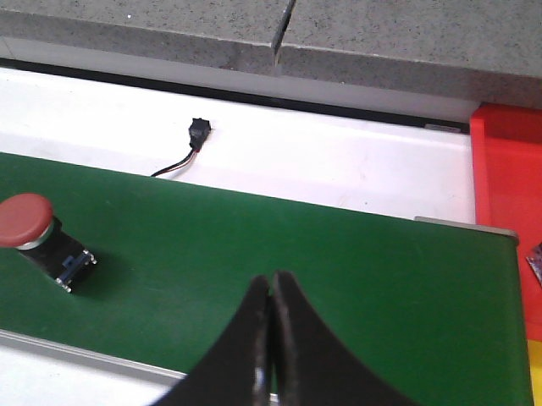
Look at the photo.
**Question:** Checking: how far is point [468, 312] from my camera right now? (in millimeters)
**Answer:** It's 291 mm away.

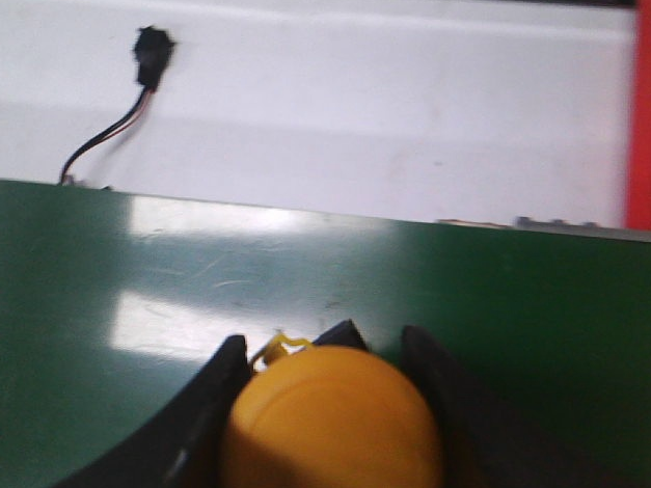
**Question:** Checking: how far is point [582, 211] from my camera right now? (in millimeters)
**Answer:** It's 285 mm away.

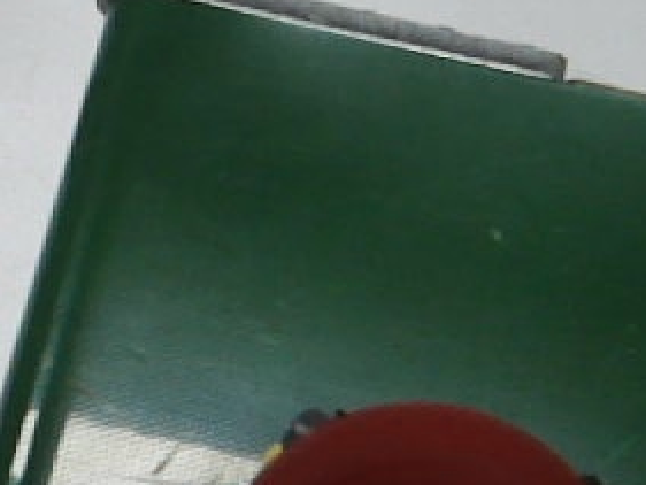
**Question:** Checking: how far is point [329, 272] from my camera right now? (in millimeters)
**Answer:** It's 186 mm away.

